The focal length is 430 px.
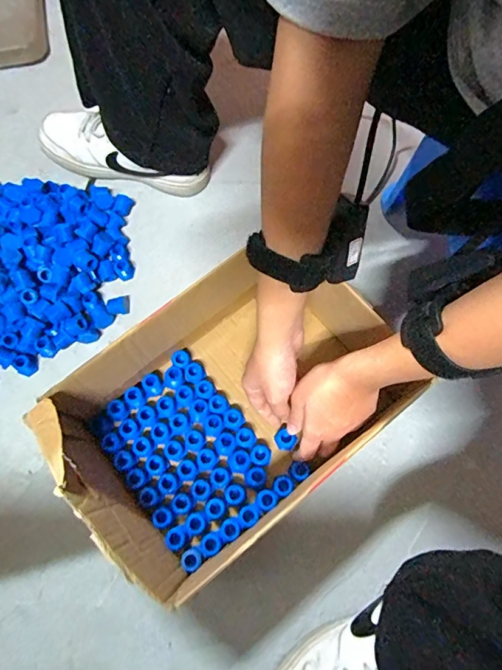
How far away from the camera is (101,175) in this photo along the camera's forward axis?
0.60 meters

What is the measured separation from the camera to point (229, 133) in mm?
637

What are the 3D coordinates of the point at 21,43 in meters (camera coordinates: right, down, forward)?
(-0.360, -0.457, 0.677)

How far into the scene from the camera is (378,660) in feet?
1.16

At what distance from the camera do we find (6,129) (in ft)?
2.13

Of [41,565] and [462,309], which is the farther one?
[41,565]

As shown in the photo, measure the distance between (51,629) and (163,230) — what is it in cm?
46.9

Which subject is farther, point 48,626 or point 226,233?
point 226,233

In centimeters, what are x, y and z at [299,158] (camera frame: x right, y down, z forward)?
(2.9, -10.6, 25.9)

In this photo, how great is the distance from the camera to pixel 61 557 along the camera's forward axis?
1.453ft

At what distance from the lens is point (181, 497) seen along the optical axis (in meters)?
0.45

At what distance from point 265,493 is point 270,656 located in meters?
0.15

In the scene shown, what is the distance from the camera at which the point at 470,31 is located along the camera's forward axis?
0.776 feet

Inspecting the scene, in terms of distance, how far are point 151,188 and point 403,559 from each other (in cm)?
55.3

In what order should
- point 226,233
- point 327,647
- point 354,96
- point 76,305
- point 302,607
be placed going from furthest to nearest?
point 226,233
point 76,305
point 302,607
point 327,647
point 354,96

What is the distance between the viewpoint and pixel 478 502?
0.47 metres

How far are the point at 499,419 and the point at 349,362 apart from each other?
0.26 meters

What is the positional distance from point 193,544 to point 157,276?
1.054 feet

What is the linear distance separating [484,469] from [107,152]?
59.4cm

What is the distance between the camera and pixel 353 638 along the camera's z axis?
377mm

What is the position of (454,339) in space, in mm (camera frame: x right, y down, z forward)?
(127, 3, 270)

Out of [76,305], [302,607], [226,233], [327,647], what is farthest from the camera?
[226,233]
